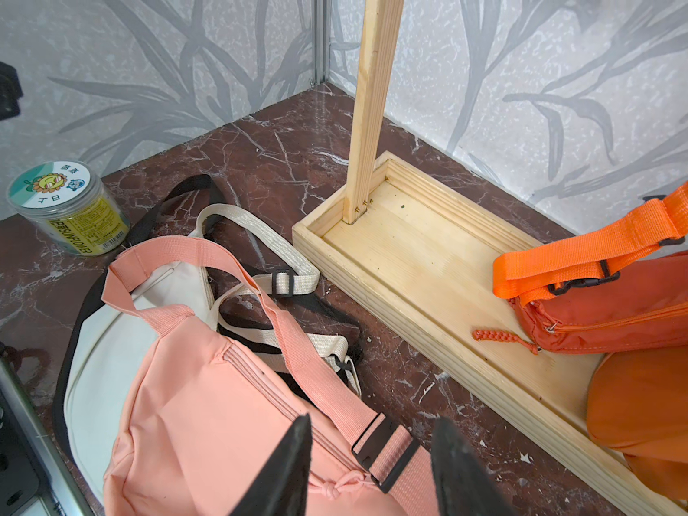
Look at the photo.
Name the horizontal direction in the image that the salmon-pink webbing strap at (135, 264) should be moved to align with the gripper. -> right
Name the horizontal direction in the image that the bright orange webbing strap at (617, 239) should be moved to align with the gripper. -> left
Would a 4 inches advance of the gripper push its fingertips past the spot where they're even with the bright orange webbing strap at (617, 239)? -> no
